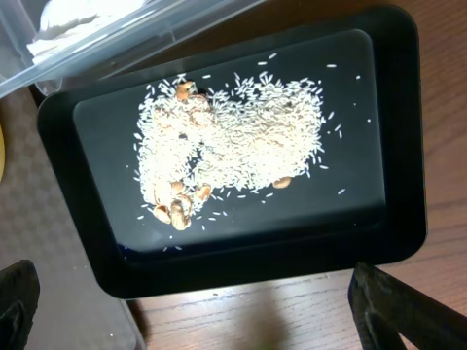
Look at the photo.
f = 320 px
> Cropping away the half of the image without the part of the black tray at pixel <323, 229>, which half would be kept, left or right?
right
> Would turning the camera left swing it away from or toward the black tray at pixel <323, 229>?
away from
